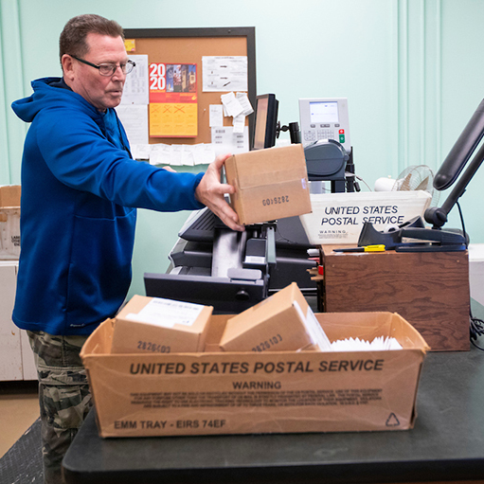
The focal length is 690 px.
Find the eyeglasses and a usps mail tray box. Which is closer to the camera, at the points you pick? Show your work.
Eyeglasses: pixel (109, 66), depth ≈ 163.4 cm
Usps mail tray box: pixel (259, 384), depth ≈ 113.9 cm
Comparison: 113.9 < 163.4
Closer: usps mail tray box
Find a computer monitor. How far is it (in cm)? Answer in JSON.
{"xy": [264, 121], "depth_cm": 212.5}
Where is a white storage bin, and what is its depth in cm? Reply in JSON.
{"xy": [359, 211], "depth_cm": 183.9}
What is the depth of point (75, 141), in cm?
147.6
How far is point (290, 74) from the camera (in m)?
3.180
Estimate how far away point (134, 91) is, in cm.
314.9
